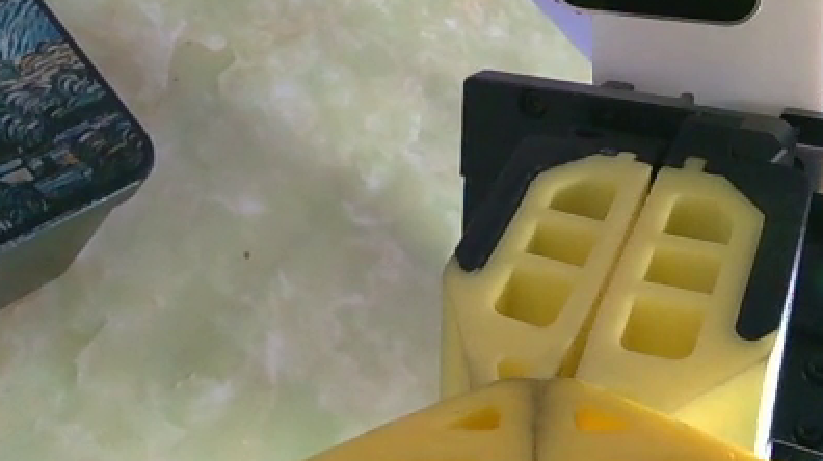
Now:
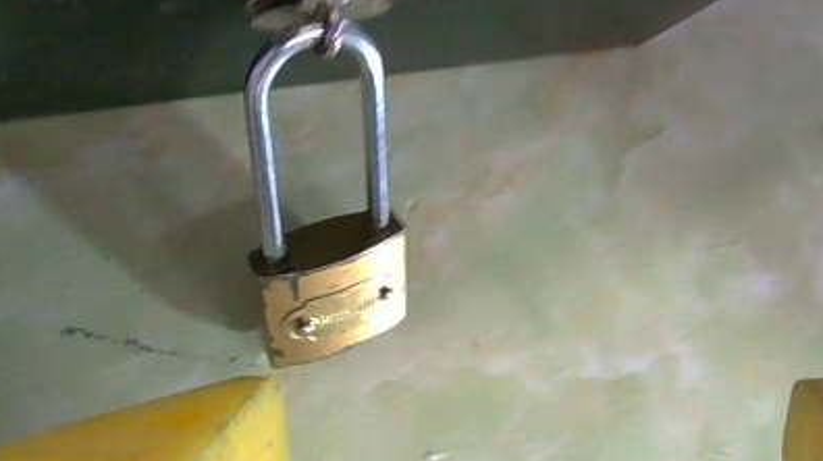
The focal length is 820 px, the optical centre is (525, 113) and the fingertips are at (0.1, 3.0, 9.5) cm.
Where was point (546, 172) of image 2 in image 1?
[10, 403]
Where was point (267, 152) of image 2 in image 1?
out of view
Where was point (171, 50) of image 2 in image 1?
out of view
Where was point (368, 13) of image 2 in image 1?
out of view
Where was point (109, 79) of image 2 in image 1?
out of view
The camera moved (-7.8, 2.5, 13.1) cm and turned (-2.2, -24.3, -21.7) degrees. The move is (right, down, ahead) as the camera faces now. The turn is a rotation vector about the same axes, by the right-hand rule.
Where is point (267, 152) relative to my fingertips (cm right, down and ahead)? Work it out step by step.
In image 1: out of view, so can't triangulate
Depth by eye ≈ 13.9 cm
Right of the camera = (x - centre x) · depth / focal length = (267 - 525) · 13.9 / 820 = -4.4 cm
Down from the camera = (y - centre y) · depth / focal length = (152 - 113) · 13.9 / 820 = 0.7 cm
Offset = (right, down, depth) - fingertips = (-4.4, 0.7, 13.9) - (0.1, 3.0, 9.5) = (-4.5, -2.3, 4.4) cm
Between the fingers? no
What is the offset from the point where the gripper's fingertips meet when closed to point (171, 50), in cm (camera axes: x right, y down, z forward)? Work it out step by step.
In image 1: out of view, so can't triangulate
Depth by eye ≈ 14.0 cm
Right of the camera = (x - centre x) · depth / focal length = (171 - 525) · 14.0 / 820 = -6.0 cm
Down from the camera = (y - centre y) · depth / focal length = (50 - 113) · 14.0 / 820 = -1.1 cm
Offset = (right, down, depth) - fingertips = (-6.0, -1.1, 14.0) - (0.1, 3.0, 9.5) = (-6.1, -4.1, 4.5) cm
Between the fingers? no
